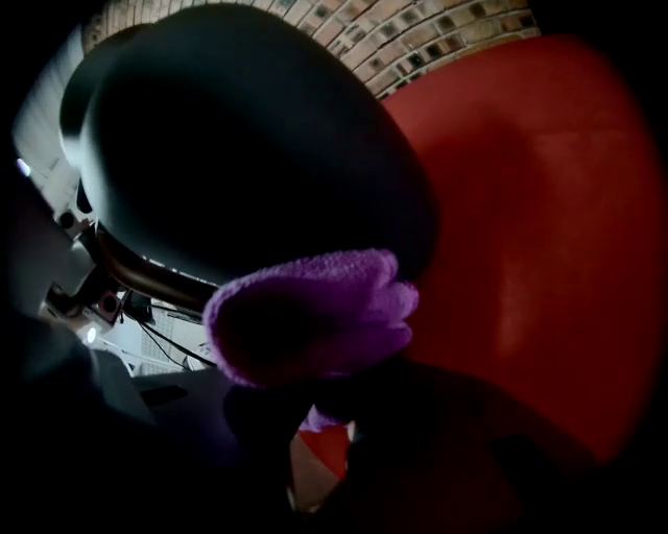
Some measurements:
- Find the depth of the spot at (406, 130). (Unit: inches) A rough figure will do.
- 6 inches.
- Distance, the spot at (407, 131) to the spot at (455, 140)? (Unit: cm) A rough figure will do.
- 8 centimetres.
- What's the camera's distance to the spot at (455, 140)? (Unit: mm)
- 97 millimetres.
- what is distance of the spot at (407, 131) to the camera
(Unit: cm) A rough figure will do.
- 15 centimetres.
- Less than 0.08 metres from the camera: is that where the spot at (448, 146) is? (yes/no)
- No.
